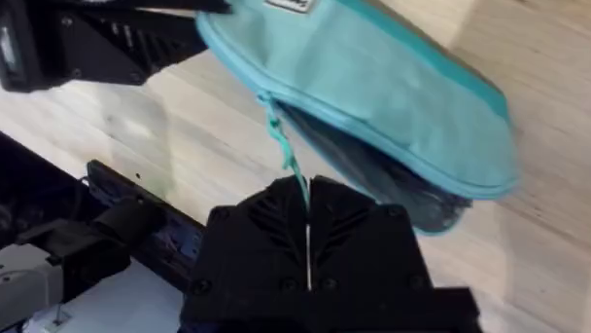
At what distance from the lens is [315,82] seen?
19.6cm

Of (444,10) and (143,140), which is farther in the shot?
(143,140)

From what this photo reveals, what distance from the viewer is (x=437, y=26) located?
0.240 m

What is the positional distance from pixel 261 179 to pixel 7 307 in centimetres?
25.5

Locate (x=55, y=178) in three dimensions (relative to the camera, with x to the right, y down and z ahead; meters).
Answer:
(-0.804, 0.041, 1.217)

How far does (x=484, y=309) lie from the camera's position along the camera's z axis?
351 mm

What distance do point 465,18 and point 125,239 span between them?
1.416 ft

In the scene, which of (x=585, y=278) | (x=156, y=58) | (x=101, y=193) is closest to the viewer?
(x=156, y=58)

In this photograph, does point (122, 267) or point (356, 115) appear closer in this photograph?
point (356, 115)

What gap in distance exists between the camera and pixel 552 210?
0.891 feet

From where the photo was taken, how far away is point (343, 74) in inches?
7.85

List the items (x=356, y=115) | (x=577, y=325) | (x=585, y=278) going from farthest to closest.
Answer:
(x=577, y=325)
(x=585, y=278)
(x=356, y=115)

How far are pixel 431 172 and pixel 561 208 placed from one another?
6.02 inches

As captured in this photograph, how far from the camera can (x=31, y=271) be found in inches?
13.71

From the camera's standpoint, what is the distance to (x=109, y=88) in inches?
16.54

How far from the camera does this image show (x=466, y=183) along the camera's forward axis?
0.641ft

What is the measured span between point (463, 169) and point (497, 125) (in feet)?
0.170

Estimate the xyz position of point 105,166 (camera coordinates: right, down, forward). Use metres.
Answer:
(-0.266, 0.001, 0.506)

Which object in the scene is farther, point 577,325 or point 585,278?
point 577,325

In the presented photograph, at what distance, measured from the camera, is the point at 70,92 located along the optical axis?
458 mm

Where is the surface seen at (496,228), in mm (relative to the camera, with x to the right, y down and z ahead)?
(171, 53, 300)

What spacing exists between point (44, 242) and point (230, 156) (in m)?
0.219

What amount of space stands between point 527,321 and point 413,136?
269 mm
